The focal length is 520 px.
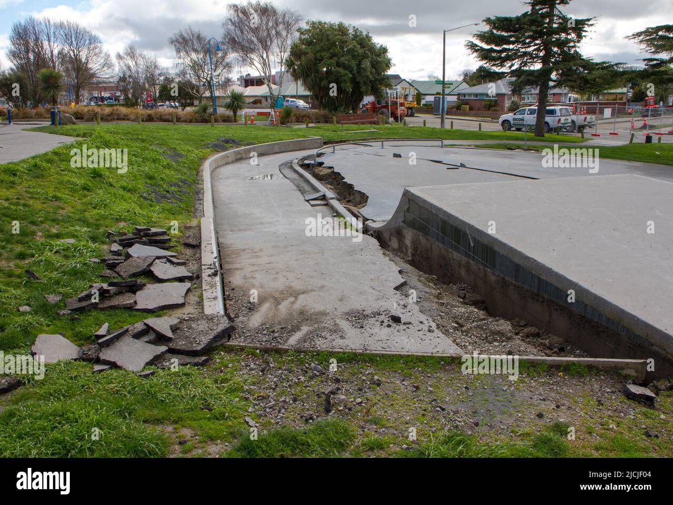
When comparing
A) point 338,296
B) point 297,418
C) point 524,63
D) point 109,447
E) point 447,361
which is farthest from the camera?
point 524,63

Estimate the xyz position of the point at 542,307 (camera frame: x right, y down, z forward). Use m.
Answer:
(2.30, 0.61, 5.83)

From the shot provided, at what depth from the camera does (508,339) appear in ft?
18.5

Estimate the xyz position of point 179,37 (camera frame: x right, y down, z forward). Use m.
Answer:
(-18.01, -24.68, 59.53)

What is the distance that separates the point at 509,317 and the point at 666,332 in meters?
2.12

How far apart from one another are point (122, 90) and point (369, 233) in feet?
261

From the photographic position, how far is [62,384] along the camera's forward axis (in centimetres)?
414

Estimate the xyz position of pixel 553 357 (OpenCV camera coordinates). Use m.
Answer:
(1.98, 0.96, 4.75)

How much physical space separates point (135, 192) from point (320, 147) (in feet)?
58.4

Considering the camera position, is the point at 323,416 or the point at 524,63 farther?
the point at 524,63

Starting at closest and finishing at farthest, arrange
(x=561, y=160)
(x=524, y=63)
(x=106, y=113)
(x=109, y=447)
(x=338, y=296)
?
(x=109, y=447) → (x=338, y=296) → (x=561, y=160) → (x=524, y=63) → (x=106, y=113)

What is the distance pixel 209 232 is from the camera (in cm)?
940

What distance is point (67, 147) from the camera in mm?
12514

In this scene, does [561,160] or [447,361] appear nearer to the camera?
[447,361]

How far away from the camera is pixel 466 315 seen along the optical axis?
20.9 ft

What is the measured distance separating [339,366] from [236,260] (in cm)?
430

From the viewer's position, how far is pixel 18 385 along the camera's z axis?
415 centimetres

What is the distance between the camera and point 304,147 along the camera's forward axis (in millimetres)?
27429

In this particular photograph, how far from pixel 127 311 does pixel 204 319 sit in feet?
2.94

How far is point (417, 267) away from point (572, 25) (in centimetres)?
2753

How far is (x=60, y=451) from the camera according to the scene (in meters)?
3.23

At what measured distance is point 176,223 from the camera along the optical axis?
381 inches

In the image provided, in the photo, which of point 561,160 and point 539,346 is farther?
point 561,160
